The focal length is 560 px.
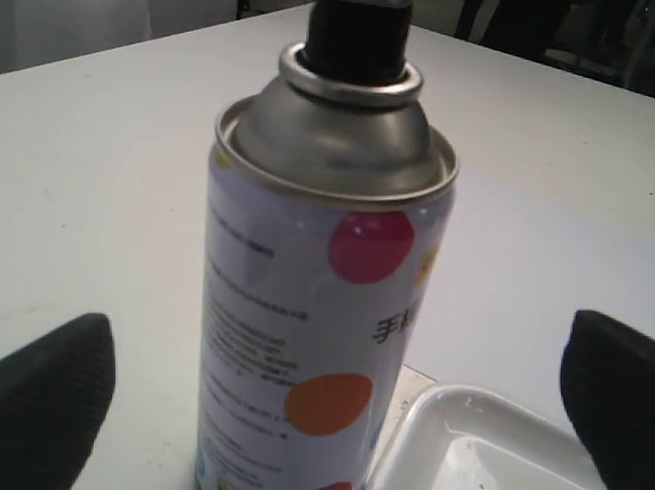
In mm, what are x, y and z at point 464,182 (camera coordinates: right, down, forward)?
(101, -46, 411)

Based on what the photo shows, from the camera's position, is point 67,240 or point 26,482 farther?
point 67,240

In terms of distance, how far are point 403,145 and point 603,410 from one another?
0.202ft

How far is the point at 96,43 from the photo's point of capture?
0.60 m

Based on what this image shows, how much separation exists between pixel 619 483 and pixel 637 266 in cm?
30.5

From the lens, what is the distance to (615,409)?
0.09 metres

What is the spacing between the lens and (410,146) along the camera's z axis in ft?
0.39

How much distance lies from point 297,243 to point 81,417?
0.162 feet

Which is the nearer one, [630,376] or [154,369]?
[630,376]

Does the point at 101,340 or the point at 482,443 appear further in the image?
the point at 482,443

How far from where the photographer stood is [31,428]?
0.08 metres

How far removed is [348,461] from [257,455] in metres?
0.03

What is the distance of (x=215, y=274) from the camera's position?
0.14 metres

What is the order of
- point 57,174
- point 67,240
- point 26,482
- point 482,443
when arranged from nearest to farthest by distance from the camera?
point 26,482, point 482,443, point 67,240, point 57,174

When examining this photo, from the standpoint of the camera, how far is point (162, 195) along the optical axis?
0.34 meters

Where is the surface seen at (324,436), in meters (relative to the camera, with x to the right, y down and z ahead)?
(-0.001, 0.051, 0.150)

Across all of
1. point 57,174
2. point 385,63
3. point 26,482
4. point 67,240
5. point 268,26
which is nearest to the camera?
point 26,482

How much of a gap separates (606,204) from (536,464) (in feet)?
0.85

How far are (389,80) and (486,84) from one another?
0.54 metres

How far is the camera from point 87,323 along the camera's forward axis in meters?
0.10

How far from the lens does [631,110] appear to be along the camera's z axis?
0.61 metres

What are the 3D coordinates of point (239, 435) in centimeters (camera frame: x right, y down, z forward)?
(-2.4, 5.1, 15.4)

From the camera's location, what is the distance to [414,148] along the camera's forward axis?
4.71 inches
